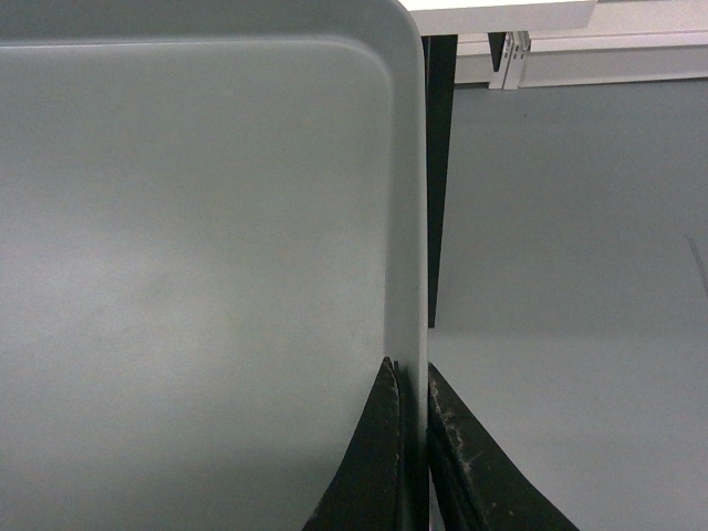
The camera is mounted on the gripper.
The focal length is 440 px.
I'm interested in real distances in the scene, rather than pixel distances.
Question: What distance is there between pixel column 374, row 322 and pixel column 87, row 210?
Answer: roughly 3 inches

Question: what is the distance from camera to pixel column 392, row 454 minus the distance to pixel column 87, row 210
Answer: roughly -2 inches

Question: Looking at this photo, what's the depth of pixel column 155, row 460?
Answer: roughly 4 inches

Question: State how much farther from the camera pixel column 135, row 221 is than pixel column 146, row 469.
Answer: roughly 1 inch

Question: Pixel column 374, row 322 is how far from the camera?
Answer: roughly 4 inches

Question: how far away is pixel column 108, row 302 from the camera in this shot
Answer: roughly 4 inches

